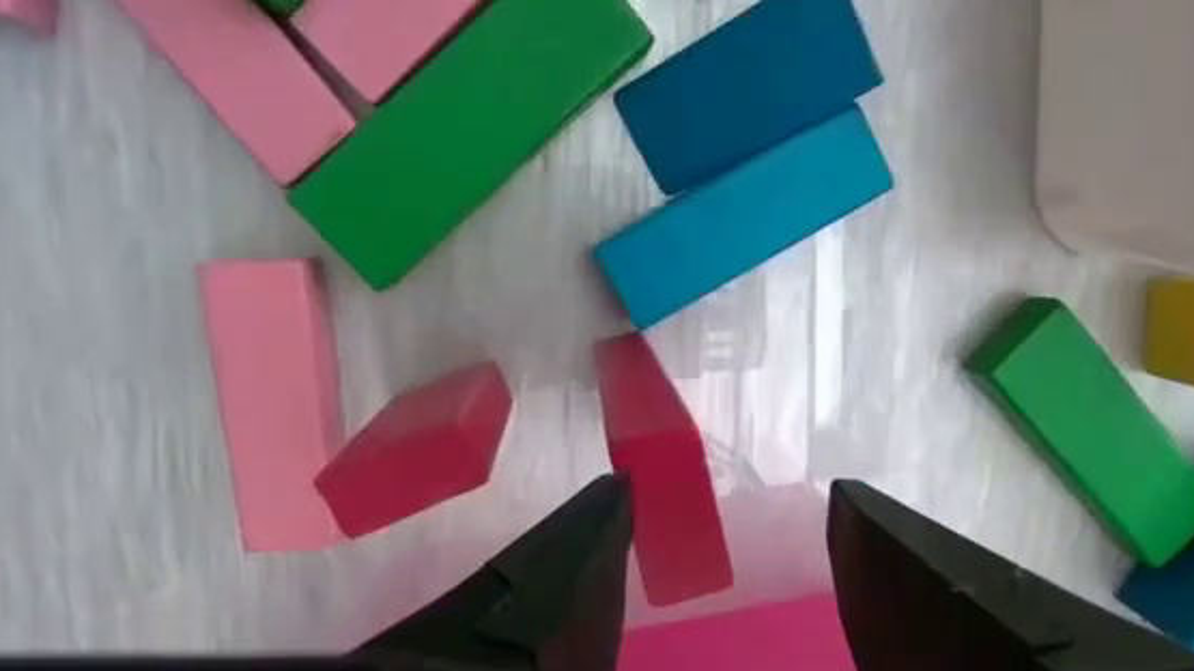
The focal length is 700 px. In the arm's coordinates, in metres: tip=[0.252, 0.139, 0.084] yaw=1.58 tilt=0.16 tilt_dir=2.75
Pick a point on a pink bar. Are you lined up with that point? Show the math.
Pink bar: pixel (267, 398)
Where the gripper would land: (683, 382)
Offset right in the picture: about -0.106 m
Offset up in the picture: about 0.001 m
Picture right, in the arm's axes = (cos(yaw), sin(yaw)) = (cos(1.58), sin(1.58)) = (-0.009, 1.000)
Picture up, in the arm's axes = (-sin(yaw), cos(yaw)) = (-1.000, -0.009)
Move = offset right * picture right + offset up * picture up = -0.106 * (-0.009, 1.000) + 0.001 * (-1.000, -0.009) = (0.000, -0.106) m
Goal = tip + move = (0.252, 0.139) + (0.000, -0.106) = (0.252, 0.033) m
Length of the move = sqrt(0.000^2 + (-0.106)^2) = 0.106 m
Lined up (within 0.02 m)? 0.106 >= 0.02, so no
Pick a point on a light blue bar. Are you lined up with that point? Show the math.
Light blue bar: pixel (741, 216)
Where the gripper would land: (683, 382)
Offset right in the picture: about 0.012 m
Offset up in the picture: about 0.046 m
Picture right, in the arm's axes = (cos(yaw), sin(yaw)) = (cos(1.58), sin(1.58)) = (-0.009, 1.000)
Picture up, in the arm's axes = (-sin(yaw), cos(yaw)) = (-1.000, -0.009)
Move = offset right * picture right + offset up * picture up = 0.012 * (-0.009, 1.000) + 0.046 * (-1.000, -0.009) = (-0.046, 0.012) m
Goal = tip + move = (0.252, 0.139) + (-0.046, 0.012) = (0.206, 0.151) m
Length of the move = sqrt((-0.046)^2 + 0.012^2) = 0.048 m
Lined up (within 0.02 m)? 0.048 >= 0.02, so no
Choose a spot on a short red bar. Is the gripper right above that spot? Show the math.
Short red bar: pixel (661, 493)
Where the gripper would land: (683, 382)
Offset right in the picture: about -0.011 m
Offset up in the picture: about 0.000 m
Picture right, in the arm's axes = (cos(yaw), sin(yaw)) = (cos(1.58), sin(1.58)) = (-0.009, 1.000)
Picture up, in the arm's axes = (-sin(yaw), cos(yaw)) = (-1.000, -0.009)
Move = offset right * picture right + offset up * picture up = -0.011 * (-0.009, 1.000) + 0.000 * (-1.000, -0.009) = (0.000, -0.011) m
Goal = tip + move = (0.252, 0.139) + (0.000, -0.011) = (0.252, 0.128) m
Length of the move = sqrt(0.000^2 + (-0.011)^2) = 0.011 m
Lined up (within 0.02 m)? 0.011 < 0.02, so yes
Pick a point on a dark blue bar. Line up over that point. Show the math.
Dark blue bar: pixel (741, 89)
Where the gripper would land: (683, 382)
Offset right in the picture: about 0.012 m
Offset up in the picture: about 0.076 m
Picture right, in the arm's axes = (cos(yaw), sin(yaw)) = (cos(1.58), sin(1.58)) = (-0.009, 1.000)
Picture up, in the arm's axes = (-sin(yaw), cos(yaw)) = (-1.000, -0.009)
Move = offset right * picture right + offset up * picture up = 0.012 * (-0.009, 1.000) + 0.076 * (-1.000, -0.009) = (-0.076, 0.011) m
Goal = tip + move = (0.252, 0.139) + (-0.076, 0.011) = (0.176, 0.150) m
Length of the move = sqrt((-0.076)^2 + 0.011^2) = 0.077 m
Lined up before moving (within 0.02 m)? 0.077 >= 0.02, so no
